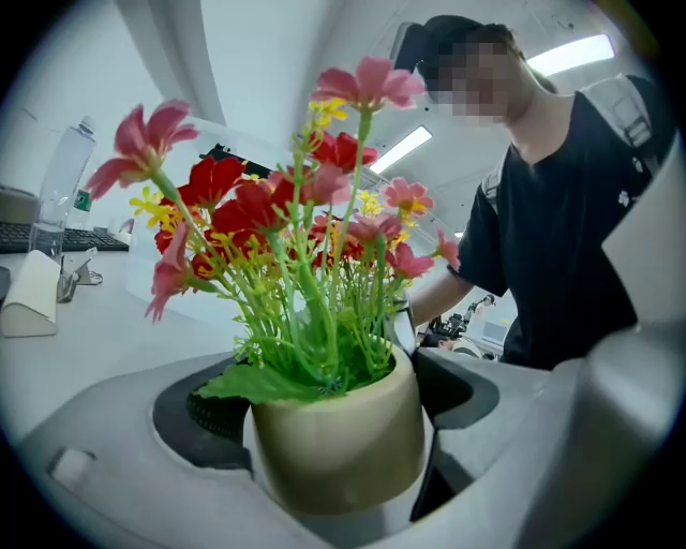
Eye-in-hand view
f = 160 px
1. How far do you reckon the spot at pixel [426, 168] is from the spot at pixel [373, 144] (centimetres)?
About 91.9 cm, straight-line.
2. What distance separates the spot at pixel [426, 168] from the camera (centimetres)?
Approximately 215.0 cm.
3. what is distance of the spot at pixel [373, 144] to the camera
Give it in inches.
About 79.3 in from the camera.
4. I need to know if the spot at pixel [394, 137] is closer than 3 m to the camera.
yes
